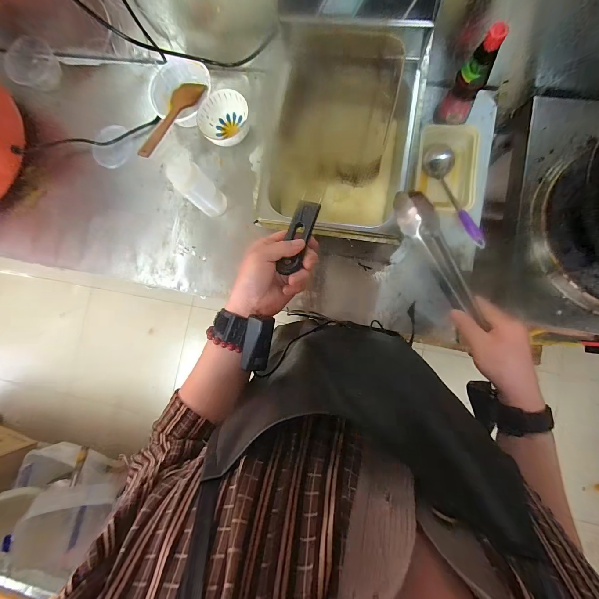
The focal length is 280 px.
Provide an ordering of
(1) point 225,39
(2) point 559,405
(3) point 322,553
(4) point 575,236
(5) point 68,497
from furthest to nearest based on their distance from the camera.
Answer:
(2) point 559,405 → (5) point 68,497 → (1) point 225,39 → (4) point 575,236 → (3) point 322,553

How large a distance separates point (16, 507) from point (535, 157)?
226.2 cm

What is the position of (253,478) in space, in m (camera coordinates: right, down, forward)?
(-0.031, 0.119, 0.189)

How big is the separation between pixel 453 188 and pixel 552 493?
1.901 ft

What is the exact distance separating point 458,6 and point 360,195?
1.387ft

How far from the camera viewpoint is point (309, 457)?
0.207 m

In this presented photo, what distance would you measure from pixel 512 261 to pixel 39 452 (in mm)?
1963

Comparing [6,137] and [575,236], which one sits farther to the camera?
[6,137]

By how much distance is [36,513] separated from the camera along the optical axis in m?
1.077

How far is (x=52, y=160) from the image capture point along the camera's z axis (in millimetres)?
842

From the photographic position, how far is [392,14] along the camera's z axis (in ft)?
1.518

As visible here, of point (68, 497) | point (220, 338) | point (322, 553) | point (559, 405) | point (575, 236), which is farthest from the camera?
point (559, 405)

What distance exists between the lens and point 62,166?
85.5 centimetres

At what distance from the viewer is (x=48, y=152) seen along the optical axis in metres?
0.833

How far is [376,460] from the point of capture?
0.687ft

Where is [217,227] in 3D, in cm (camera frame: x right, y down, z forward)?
(-21.2, -18.5, 73.1)

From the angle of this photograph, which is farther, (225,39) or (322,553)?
(225,39)

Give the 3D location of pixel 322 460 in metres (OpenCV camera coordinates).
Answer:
(0.016, 0.117, 0.205)

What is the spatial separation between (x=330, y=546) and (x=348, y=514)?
0.022m

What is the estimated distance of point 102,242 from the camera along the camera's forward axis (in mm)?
786

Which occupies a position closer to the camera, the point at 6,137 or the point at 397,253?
the point at 397,253

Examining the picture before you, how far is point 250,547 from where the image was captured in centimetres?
15.5

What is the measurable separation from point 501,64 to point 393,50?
0.338 metres
